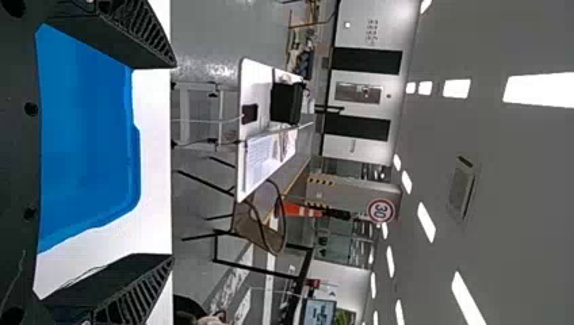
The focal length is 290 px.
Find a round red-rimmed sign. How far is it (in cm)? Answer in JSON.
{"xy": [381, 209], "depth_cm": 496.3}
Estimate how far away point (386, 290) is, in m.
7.678
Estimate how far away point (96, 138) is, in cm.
41.2
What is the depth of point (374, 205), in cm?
495.2
